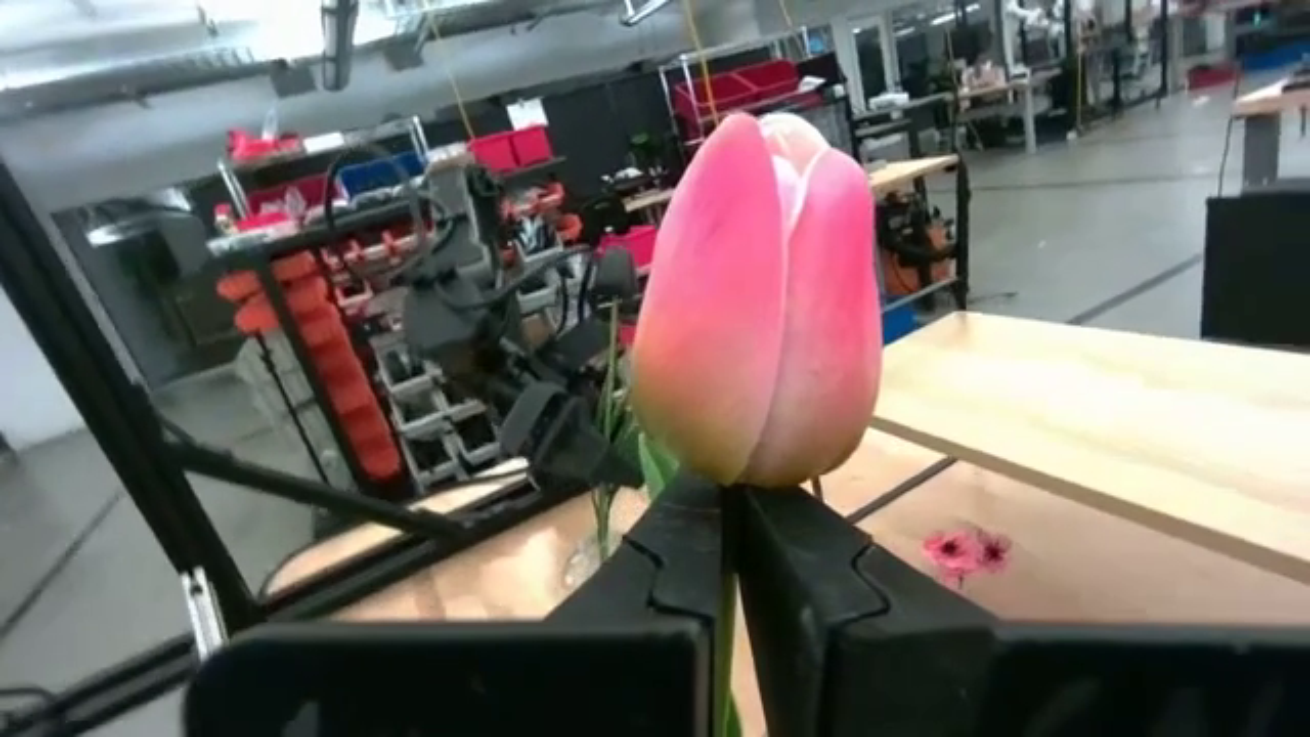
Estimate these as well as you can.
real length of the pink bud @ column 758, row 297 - 4.9 centimeters.
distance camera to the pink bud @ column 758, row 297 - 8.4 centimeters.
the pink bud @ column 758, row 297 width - 3.2 centimeters.
